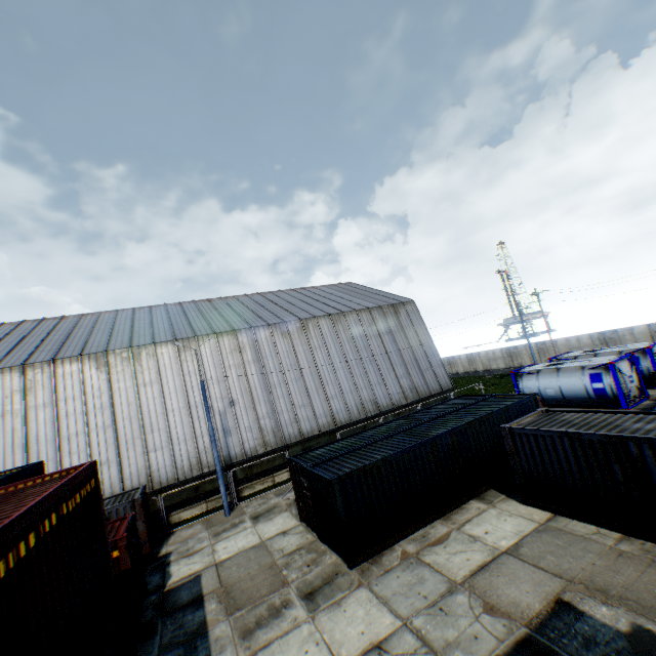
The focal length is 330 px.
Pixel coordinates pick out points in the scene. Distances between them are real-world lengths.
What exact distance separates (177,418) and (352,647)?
58.4 ft

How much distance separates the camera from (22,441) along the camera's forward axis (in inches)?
746

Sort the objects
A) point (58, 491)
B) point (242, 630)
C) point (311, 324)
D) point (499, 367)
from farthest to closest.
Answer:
point (499, 367)
point (311, 324)
point (242, 630)
point (58, 491)

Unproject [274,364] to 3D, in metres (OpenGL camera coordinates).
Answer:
(-4.31, -2.91, -26.25)

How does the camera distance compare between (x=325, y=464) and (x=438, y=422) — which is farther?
(x=438, y=422)

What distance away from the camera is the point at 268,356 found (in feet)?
86.5

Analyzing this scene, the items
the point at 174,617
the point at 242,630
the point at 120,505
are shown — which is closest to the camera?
the point at 242,630

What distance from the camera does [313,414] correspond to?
2566cm

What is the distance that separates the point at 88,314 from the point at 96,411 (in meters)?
15.4

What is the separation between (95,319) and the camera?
30000 mm

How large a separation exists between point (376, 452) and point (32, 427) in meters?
20.3

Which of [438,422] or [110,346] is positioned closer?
[438,422]

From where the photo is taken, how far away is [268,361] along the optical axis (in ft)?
85.9

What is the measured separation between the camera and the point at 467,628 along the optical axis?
312 inches

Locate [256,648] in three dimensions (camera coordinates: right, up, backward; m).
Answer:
(-1.92, -8.65, -8.86)

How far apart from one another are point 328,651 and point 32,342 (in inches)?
1104

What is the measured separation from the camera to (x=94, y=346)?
23203 millimetres

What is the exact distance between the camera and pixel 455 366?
53250 mm

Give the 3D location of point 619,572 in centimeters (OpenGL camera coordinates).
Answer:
(753, -631, -847)

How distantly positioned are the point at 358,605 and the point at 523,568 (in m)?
4.86

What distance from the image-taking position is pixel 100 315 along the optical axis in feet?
103

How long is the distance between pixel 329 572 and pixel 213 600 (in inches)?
163

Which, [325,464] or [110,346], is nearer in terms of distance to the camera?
[325,464]
